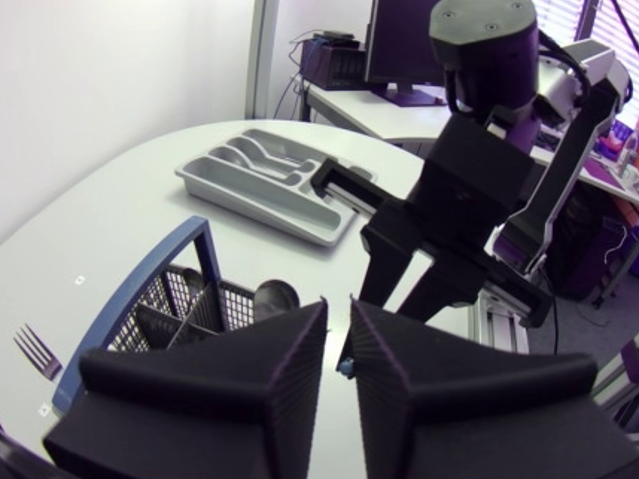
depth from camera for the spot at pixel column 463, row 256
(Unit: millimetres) 166 mm, roughly.
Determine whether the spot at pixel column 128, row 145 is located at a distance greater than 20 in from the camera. Yes.
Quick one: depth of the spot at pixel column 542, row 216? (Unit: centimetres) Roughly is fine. The spot at pixel column 542, row 216 sits about 40 cm away.
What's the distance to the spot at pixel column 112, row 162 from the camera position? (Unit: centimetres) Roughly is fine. Roughly 74 cm from the viewpoint.
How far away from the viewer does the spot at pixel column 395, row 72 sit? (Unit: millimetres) Approximately 1251 mm.
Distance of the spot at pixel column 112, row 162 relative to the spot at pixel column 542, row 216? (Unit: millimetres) About 934 mm apart.
